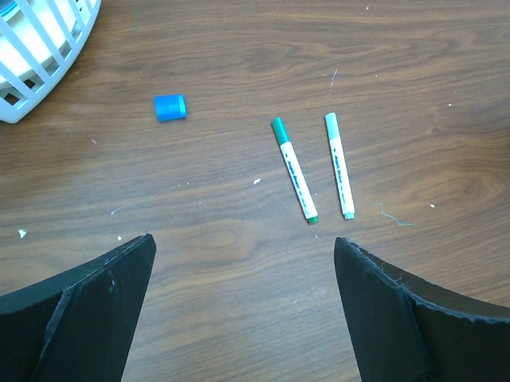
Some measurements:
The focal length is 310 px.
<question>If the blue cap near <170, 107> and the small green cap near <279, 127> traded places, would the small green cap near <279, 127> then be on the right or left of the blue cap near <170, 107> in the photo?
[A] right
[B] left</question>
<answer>B</answer>
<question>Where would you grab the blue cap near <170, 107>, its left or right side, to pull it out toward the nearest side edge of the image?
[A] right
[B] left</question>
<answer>B</answer>
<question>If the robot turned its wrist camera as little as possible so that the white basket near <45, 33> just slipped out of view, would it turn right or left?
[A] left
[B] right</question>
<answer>B</answer>
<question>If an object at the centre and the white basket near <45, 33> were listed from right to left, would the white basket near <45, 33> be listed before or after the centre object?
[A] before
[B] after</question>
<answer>B</answer>
